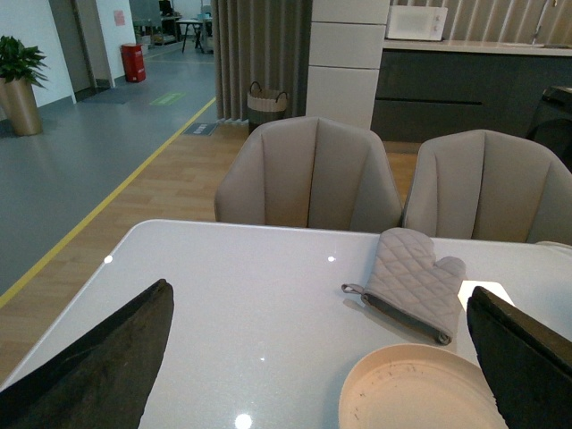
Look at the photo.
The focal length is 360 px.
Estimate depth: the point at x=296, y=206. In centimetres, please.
The camera is 92.8 cm from the point at x=296, y=206.

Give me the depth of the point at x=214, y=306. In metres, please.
It's about 0.578 m away.

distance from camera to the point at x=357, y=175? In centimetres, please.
The depth is 87.8 cm.

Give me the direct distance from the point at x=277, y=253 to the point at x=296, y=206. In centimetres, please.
Roughly 24.3 cm.

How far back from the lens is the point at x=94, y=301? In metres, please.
I'd say 0.578 m.

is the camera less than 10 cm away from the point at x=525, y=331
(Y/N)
Y

